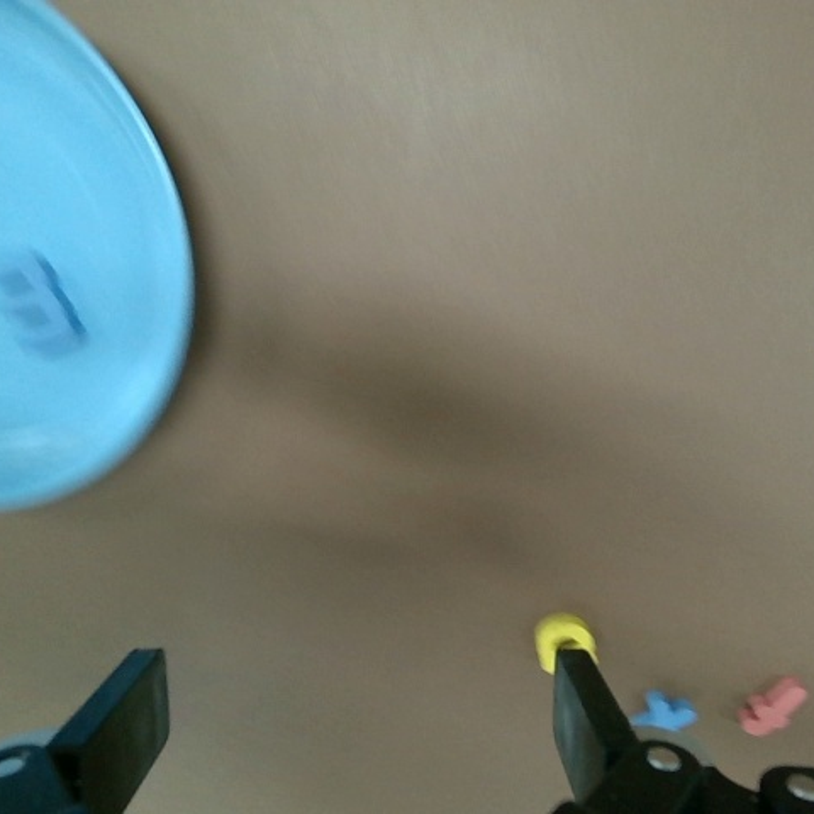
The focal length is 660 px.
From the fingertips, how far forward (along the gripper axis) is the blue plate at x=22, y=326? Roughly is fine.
10 centimetres

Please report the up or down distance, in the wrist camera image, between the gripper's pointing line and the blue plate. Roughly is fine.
9 centimetres up

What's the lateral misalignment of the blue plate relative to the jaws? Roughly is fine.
14 centimetres left

